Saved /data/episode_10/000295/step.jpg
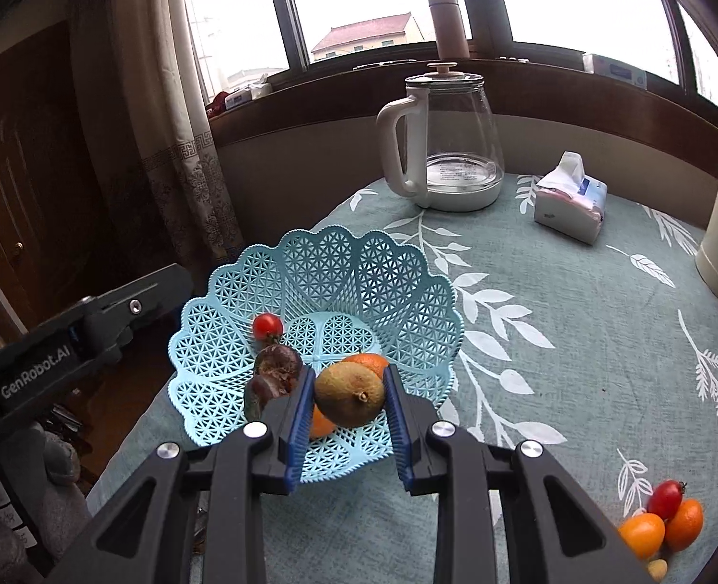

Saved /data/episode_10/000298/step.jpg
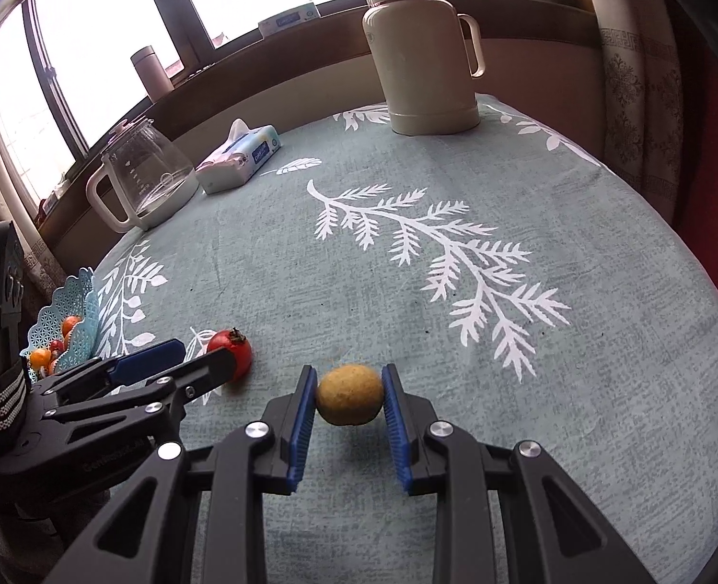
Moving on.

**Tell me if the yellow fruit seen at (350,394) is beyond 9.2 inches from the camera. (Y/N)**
N

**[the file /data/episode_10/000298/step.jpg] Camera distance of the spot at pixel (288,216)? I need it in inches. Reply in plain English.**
The spot at pixel (288,216) sits 10.6 inches from the camera.

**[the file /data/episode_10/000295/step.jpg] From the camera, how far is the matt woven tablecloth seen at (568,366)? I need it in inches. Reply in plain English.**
The matt woven tablecloth seen at (568,366) appears at a camera distance of 7.4 inches.

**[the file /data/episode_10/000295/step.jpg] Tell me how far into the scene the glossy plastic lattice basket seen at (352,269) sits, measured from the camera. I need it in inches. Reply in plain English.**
Relative to the camera, the glossy plastic lattice basket seen at (352,269) sits at a depth of 10.8 inches.

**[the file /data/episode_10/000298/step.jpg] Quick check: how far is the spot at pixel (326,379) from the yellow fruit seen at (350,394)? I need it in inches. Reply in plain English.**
The yellow fruit seen at (350,394) lies at a distance from the spot at pixel (326,379) of about 0.5 inches.

